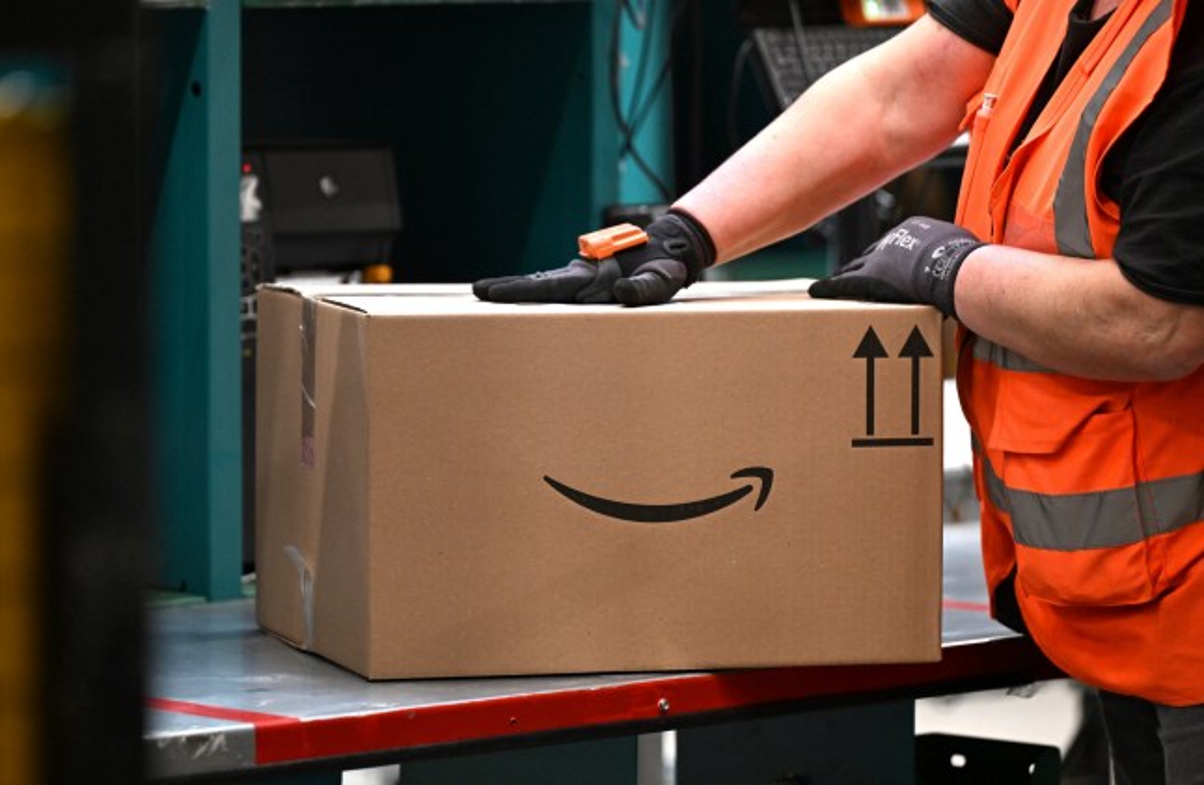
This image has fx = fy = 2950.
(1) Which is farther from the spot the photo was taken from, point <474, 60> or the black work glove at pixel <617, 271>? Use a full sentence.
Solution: Seen from the camera, of point <474, 60> and the black work glove at pixel <617, 271> the further one is point <474, 60>.
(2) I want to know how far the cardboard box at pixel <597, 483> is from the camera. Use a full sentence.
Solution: Looking through the camera, the cardboard box at pixel <597, 483> is about 2.52m away.
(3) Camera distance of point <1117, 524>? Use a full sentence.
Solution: The distance between the lens and point <1117, 524> is 2.45m.
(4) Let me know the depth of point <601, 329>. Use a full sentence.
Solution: Along the camera's viewing axis, point <601, 329> is 2.51m out.
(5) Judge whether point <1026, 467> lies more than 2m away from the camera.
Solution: yes
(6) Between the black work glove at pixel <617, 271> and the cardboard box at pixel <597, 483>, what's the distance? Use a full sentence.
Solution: The distance separating the black work glove at pixel <617, 271> and the cardboard box at pixel <597, 483> is roughly 0.21m.
